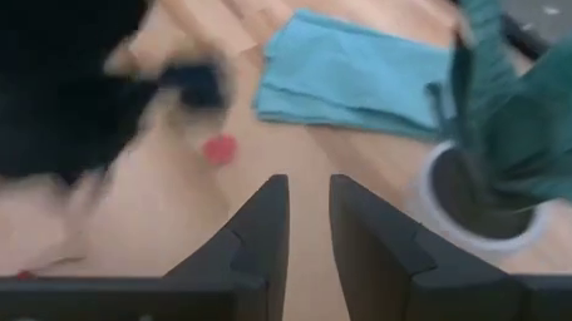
Question: Please find the distance between the light blue cloth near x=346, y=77 and the gripper's fingertips. Use mm. Use a full sentence.
Answer: The gap between the jaw tips and the light blue cloth is about 359 mm.

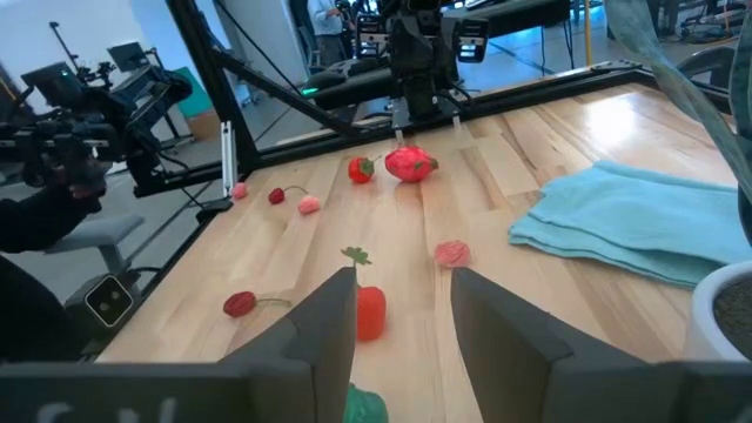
Question: Please find the distance between the white pot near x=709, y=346 and the gripper's fingertips. Use mm. Use a full sentence.
Answer: The gap between the jaw tips and the white pot is about 140 mm.

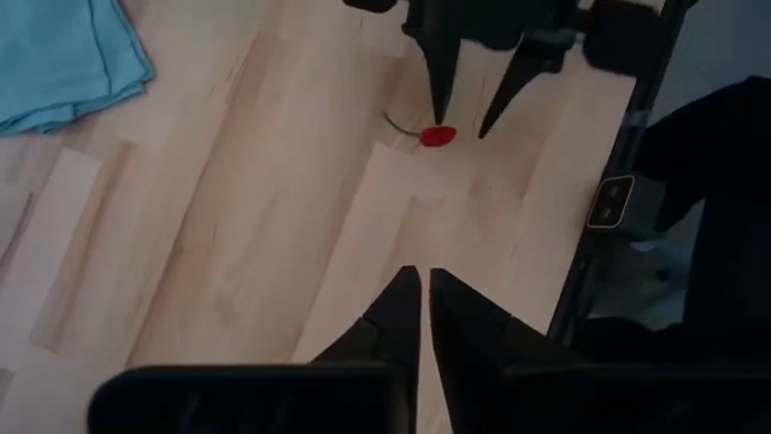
Question: Please find the distance between the light blue cloth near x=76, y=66 and the gripper's fingertips. Use mm. Use a full sentence.
Answer: The gap between the jaw tips and the light blue cloth is about 414 mm.

